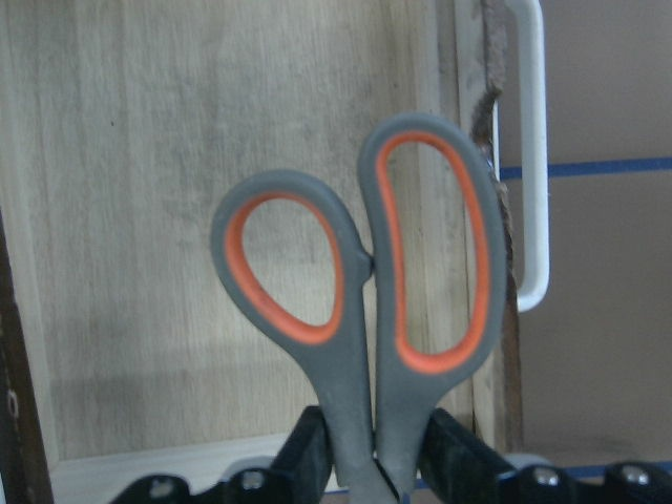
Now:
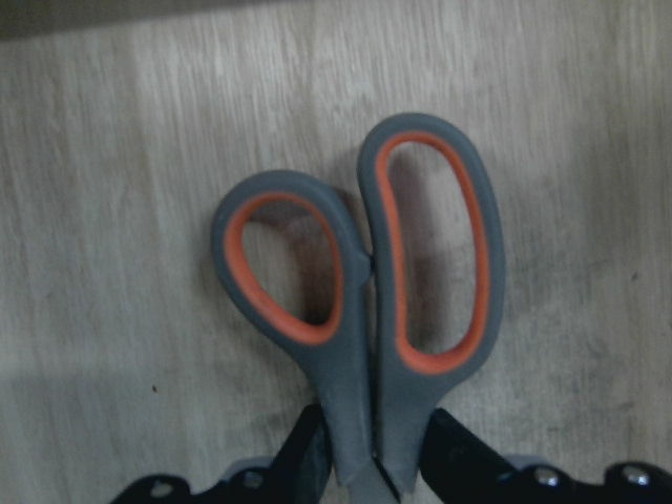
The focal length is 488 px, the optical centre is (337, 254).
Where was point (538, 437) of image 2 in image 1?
[343, 176]
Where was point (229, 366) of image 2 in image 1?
[161, 114]
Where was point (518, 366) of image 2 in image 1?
[332, 132]
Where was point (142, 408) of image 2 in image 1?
[103, 137]
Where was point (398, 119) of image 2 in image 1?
moved
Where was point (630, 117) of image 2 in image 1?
out of view
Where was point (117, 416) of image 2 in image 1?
[86, 140]
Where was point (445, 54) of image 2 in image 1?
out of view
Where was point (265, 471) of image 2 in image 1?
on the gripper
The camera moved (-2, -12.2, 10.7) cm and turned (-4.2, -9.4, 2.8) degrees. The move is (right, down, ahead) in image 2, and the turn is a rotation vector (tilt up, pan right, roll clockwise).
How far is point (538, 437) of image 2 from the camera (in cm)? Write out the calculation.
In image 1: (343, 176)
Lens distortion: small
With the camera's turn undone = (343, 176) rotated by (4.2, 9.4, -2.8) degrees = (420, 135)
Shift in y = 135 - 437 = -302 px
Pixels from centre = 135 - 254 = -119 px
Depth = (focal length * move down - pixels from centre * move ahead) / shift = (488 * (-12.2) - (-119) * 10.7) / (-302) = (-5953.6 - (-1273.3)) / (-302) = -4680.3 / (-302) = 15.5 cm
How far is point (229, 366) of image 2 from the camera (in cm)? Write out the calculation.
In image 1: (161, 114)
Lens distortion: small
With the camera's turn undone = (161, 114) rotated by (4.2, 9.4, -2.8) degrees = (237, 88)
Shift in y = 88 - 366 = -278 px
Pixels from centre = 88 - 254 = -166 px
Depth = (focal length * move down - pixels from centre * move ahead) / shift = (488 * (-12.2) - (-166) * 10.7) / (-278) = (-5953.6 - (-1776.2)) / (-278) = -4177.4 / (-278) = 15.0 cm
